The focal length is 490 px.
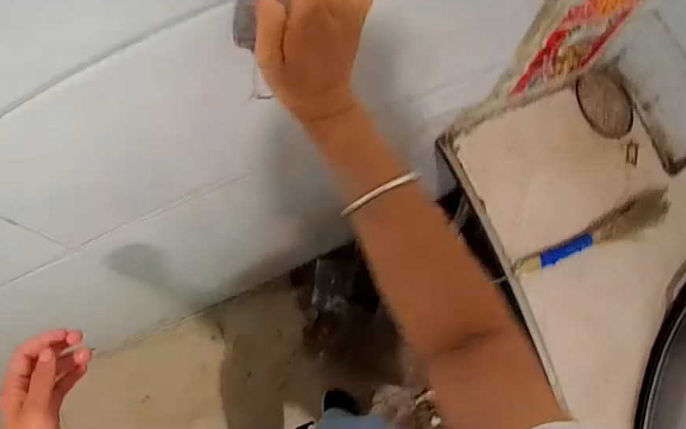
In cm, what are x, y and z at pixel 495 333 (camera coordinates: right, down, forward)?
(11.4, 8.2, 33.6)

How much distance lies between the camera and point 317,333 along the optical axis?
142.9cm

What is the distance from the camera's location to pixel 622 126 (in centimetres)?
88.4

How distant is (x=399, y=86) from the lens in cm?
58.5

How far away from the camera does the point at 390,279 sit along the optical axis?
353 mm

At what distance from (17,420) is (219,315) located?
116.1cm

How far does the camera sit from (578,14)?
1.933 ft

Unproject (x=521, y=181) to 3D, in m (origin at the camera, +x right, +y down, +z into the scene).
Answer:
(0.323, -0.062, 0.836)

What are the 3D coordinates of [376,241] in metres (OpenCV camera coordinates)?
(0.025, 0.019, 0.357)

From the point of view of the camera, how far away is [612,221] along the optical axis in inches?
32.11

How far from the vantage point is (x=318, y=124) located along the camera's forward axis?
34.7 cm

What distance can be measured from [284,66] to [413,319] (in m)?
0.197

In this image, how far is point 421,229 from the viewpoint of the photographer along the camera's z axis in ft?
1.107

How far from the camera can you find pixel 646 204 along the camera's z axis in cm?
84.3
